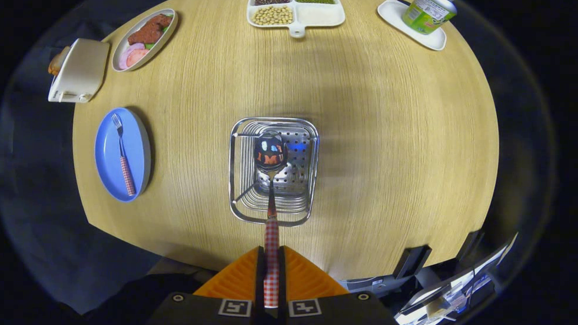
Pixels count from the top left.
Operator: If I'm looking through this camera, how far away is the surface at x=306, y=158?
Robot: 246 millimetres
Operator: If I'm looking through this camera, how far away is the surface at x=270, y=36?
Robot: 233 millimetres
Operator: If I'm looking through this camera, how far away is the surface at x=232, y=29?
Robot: 238 millimetres
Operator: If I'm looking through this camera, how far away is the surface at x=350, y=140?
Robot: 238 millimetres
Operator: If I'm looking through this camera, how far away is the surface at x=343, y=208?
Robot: 250 millimetres
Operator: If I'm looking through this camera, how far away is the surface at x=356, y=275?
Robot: 259 millimetres
